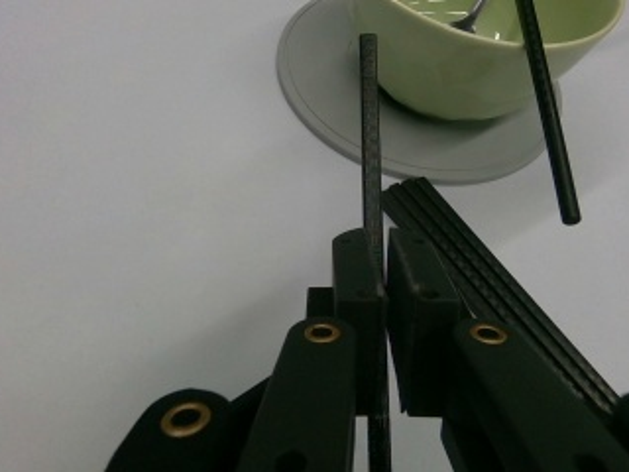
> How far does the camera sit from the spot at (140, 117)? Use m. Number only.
0.207
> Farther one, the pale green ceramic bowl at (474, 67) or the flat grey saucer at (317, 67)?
flat grey saucer
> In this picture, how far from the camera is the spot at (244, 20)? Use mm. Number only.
249
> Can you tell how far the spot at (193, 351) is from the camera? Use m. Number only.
0.154
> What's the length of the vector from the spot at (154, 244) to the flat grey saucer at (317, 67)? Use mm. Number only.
126
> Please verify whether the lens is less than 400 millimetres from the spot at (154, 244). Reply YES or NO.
YES
